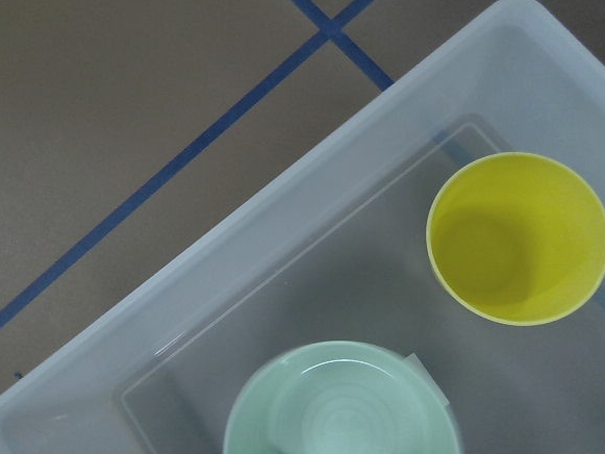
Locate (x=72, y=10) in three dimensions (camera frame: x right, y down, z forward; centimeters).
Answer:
(-17.4, -16.4, 36.5)

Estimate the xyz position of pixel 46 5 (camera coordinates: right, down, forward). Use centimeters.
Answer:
(-19.7, -17.0, 36.9)

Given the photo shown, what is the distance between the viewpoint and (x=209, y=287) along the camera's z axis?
275 mm

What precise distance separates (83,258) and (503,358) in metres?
0.277

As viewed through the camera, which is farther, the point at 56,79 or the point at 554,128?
the point at 56,79

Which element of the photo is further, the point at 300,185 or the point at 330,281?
the point at 330,281

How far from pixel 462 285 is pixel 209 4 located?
0.261 meters

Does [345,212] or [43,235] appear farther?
[43,235]

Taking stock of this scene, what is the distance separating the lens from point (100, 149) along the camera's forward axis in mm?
343

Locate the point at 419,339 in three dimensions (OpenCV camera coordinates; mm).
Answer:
(70, 68, 292)

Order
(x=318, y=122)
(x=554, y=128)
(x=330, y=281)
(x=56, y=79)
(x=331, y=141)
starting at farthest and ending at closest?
(x=56, y=79) > (x=318, y=122) > (x=330, y=281) > (x=554, y=128) > (x=331, y=141)

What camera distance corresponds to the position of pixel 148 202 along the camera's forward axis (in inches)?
13.06

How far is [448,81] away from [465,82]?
0.086ft

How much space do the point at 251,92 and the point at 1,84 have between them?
195mm

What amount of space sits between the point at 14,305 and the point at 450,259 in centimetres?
29.3

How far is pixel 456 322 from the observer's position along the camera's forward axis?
0.291 metres

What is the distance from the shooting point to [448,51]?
218 millimetres

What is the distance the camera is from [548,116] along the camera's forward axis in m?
0.256

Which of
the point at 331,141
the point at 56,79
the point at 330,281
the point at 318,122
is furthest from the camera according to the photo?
the point at 56,79

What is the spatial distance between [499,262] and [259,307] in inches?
5.78

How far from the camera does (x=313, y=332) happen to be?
301 mm

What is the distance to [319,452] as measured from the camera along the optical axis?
0.272 metres

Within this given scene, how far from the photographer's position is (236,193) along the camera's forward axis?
0.325 metres
